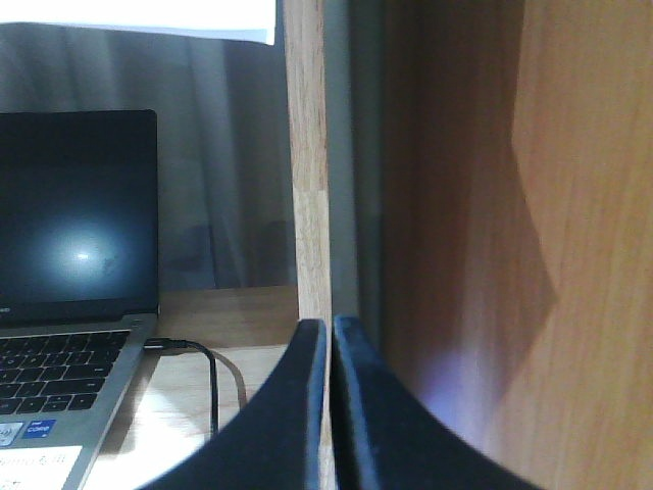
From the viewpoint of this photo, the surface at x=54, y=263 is 50.9cm away.
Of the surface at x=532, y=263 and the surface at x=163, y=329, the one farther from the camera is the surface at x=163, y=329.
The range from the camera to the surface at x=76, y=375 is 41.4cm.
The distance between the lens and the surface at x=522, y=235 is 33.7cm.
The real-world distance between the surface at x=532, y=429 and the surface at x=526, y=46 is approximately 25.5cm.
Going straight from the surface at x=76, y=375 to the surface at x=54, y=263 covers 14.4cm.
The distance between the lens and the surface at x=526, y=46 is 31.5cm.
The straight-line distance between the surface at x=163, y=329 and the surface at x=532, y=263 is 34.6cm.
